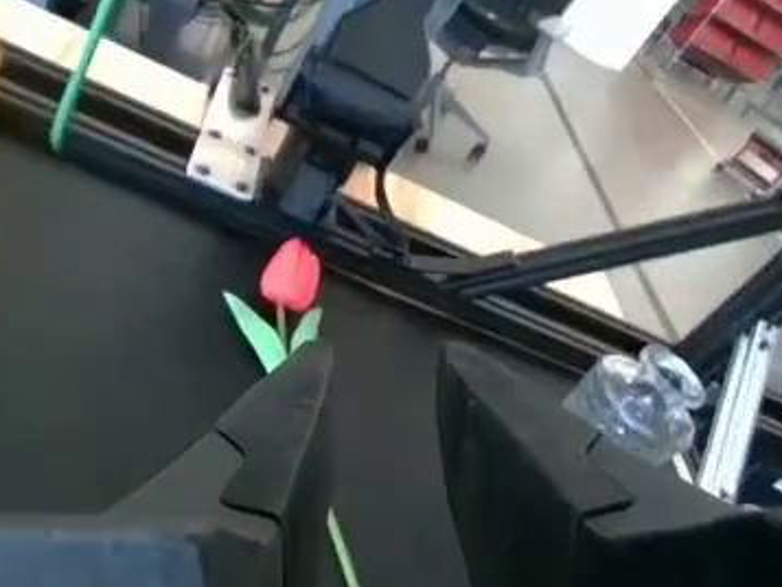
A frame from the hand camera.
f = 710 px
Estimate the red tulip's real width, not how big it looks in the image. Answer: 3.6 centimeters
Along the viewing direction, how far away is the red tulip? Answer: 45.1 centimeters
